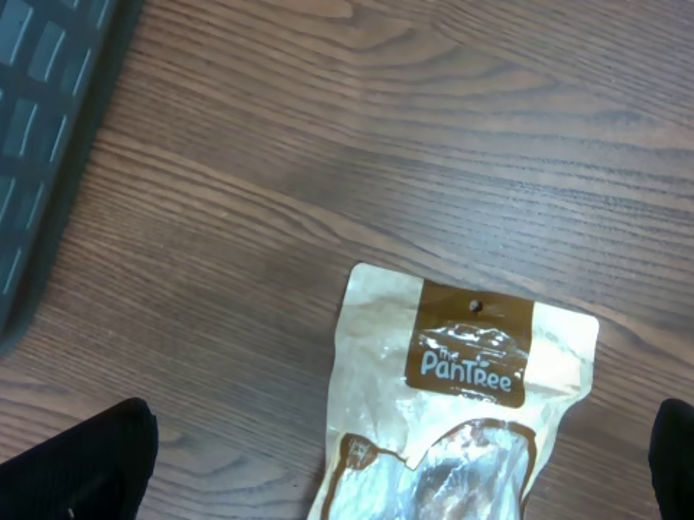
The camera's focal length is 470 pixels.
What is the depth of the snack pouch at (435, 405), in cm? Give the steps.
Physical size ~ 14.0 cm
Edge pixels: (328, 390), (558, 424)
Size in pixels = sqrt((558 - 328)**2 + (424 - 390)**2) = 232 px
Depth = focal length * physical size / size in pixels = 470 * 14.0 / 232 = 28.4 cm
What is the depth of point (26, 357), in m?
0.290
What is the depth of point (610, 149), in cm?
28.7
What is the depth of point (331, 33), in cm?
28.4
